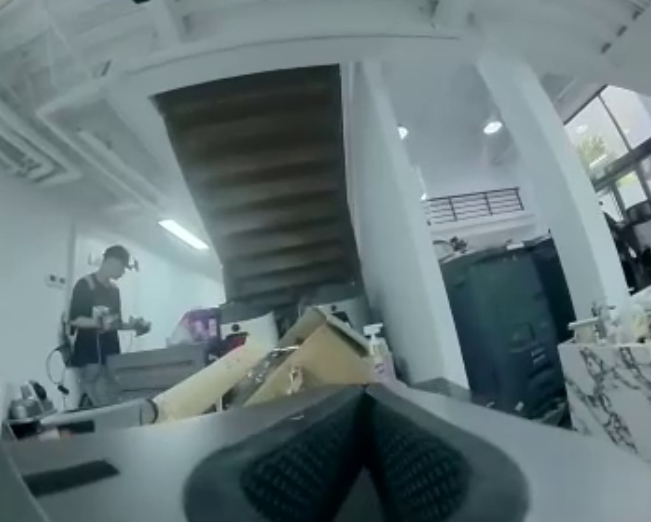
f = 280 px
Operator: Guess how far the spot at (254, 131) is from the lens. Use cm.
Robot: I'd say 202.7 cm.
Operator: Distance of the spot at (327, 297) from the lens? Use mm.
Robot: Looks like 2103 mm.
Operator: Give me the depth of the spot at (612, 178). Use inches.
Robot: 177.5 in from the camera.
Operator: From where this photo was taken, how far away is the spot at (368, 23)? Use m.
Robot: About 1.382 m.
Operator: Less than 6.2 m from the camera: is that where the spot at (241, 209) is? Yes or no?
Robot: Yes.
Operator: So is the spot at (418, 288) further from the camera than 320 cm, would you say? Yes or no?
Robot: No.
